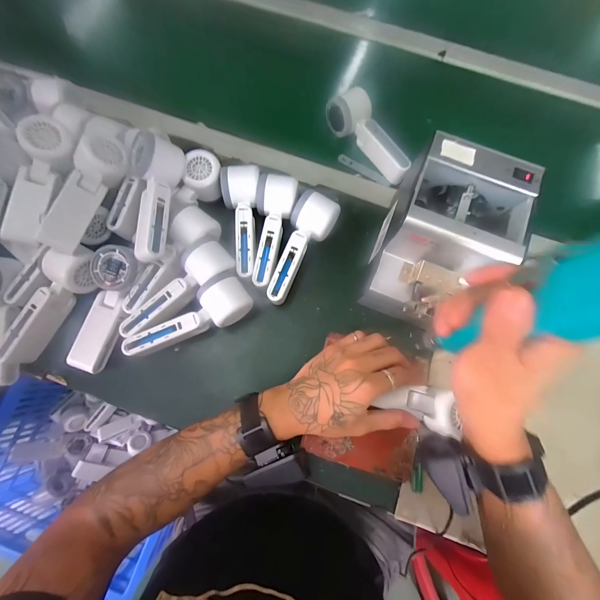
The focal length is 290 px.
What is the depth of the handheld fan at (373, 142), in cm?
44.9
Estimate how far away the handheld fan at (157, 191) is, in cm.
36.5
